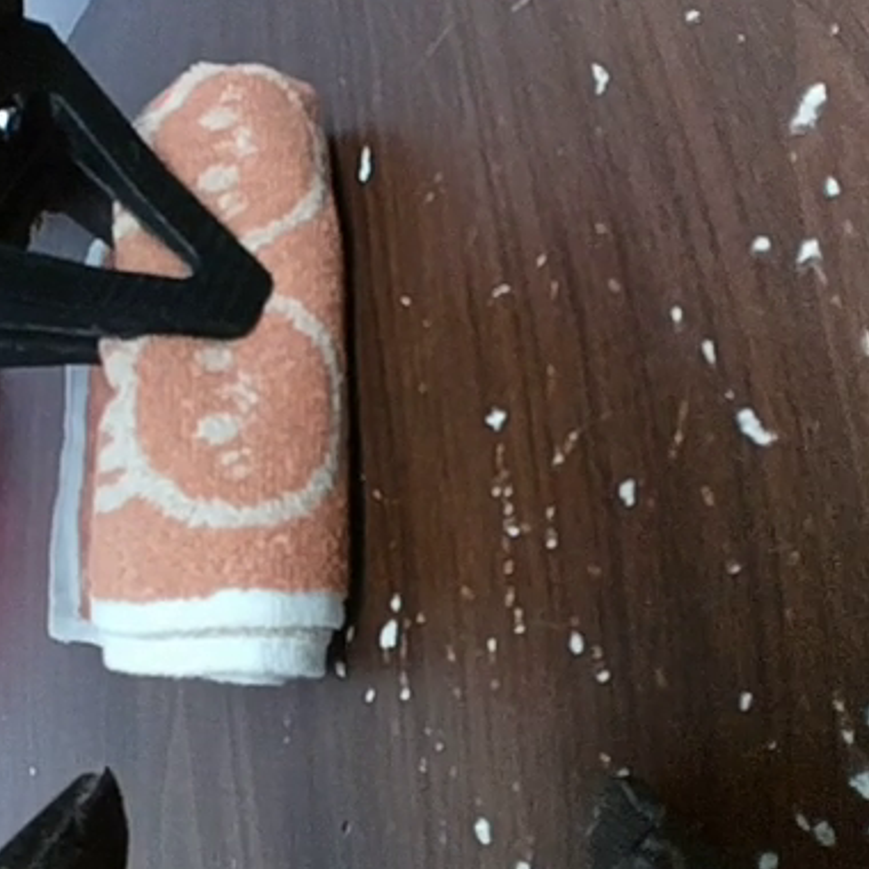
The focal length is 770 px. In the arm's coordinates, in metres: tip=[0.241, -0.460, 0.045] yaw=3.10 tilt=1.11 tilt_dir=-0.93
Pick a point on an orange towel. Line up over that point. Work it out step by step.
Orange towel: pixel (204, 524)
Going straight down, the gripper lands at: (505, 798)
Gap right in the picture ≈ -0.035 m
Gap up in the picture ≈ 0.046 m
Picture right, in the arm's axes = (cos(yaw), sin(yaw)) = (cos(3.10), sin(3.10)) = (-0.999, 0.042)
Picture up, in the arm's axes = (-sin(yaw), cos(yaw)) = (-0.042, -0.999)
Move = gap right * picture right + gap up * picture up = -0.035 * (-0.999, 0.042) + 0.046 * (-0.042, -0.999) = (0.033, -0.047) m
New position = tip + move = (0.241, -0.460) + (0.033, -0.047) = (0.274, -0.507) m
Distance to move = sqrt(0.033^2 + (-0.047)^2) = 0.057 m
Lined up before moving (within 0.02 m)? 0.057 >= 0.02, so no
